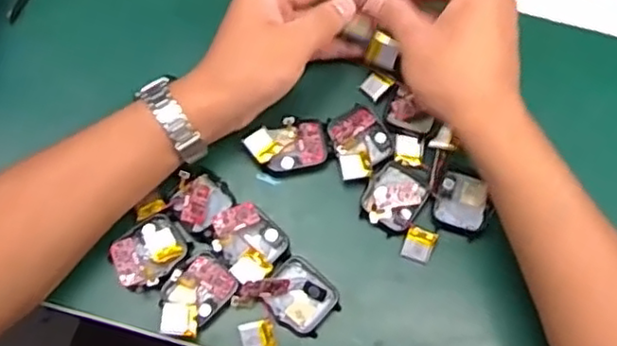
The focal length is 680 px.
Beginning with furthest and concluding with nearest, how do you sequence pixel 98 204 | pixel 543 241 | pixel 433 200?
pixel 433 200, pixel 98 204, pixel 543 241

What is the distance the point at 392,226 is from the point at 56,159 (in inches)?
8.37

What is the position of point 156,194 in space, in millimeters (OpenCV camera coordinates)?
(-99, 14, 444)

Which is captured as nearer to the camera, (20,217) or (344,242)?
(20,217)

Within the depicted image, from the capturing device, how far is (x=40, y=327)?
3.678 ft

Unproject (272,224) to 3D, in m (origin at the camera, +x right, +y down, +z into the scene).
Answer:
(-0.024, 0.034, 0.441)

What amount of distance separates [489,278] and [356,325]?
93 mm

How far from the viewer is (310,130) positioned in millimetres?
464

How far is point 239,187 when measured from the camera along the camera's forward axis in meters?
0.457

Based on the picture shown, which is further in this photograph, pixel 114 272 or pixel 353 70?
pixel 353 70

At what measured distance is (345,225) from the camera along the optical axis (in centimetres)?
45.2

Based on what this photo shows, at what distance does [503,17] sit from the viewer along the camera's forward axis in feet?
1.294

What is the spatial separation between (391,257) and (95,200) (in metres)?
0.191

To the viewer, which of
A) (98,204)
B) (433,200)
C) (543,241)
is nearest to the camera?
(543,241)

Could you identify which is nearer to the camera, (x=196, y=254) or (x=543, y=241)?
(x=543, y=241)

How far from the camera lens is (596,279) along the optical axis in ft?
1.170

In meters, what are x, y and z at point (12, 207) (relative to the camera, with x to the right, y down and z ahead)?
(-0.167, 0.020, 0.385)

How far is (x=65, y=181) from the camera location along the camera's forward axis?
39.5 centimetres

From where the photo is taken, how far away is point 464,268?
0.442m

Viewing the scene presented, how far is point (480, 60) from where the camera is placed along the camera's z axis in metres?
0.392

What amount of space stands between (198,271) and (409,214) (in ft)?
0.465

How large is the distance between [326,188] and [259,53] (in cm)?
10.4

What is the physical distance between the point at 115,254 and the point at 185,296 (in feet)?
0.170
